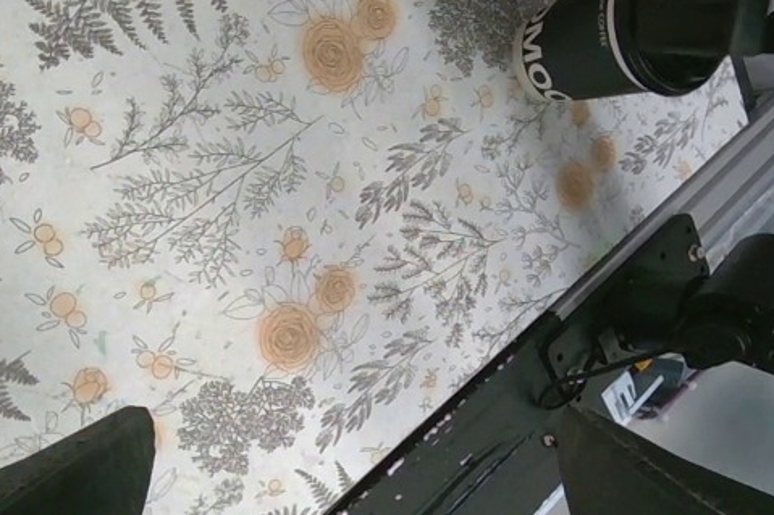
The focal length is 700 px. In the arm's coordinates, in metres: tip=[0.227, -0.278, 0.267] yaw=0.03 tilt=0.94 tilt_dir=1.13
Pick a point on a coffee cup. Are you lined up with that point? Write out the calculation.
Coffee cup: at (588, 41)
Where the gripper would land, going straight down: (108, 332)
Gap right in the image ≈ 0.263 m
Gap up in the image ≈ 0.171 m
Image right, in the arm's axes = (cos(yaw), sin(yaw)) = (cos(0.03), sin(0.03)) = (1.000, 0.030)
Image up, in the arm's axes = (-sin(yaw), cos(yaw)) = (-0.030, 1.000)
Move = gap right × image right + gap up × image up = 0.263 × (1.000, 0.030) + 0.171 × (-0.030, 1.000) = (0.258, 0.179) m
New position = tip + move = (0.227, -0.278) + (0.258, 0.179) = (0.485, -0.099) m
Distance to move = √(0.258² + 0.179²) = 0.314 m
Lined up (within 0.02 m)? 0.314 ≥ 0.02, so no
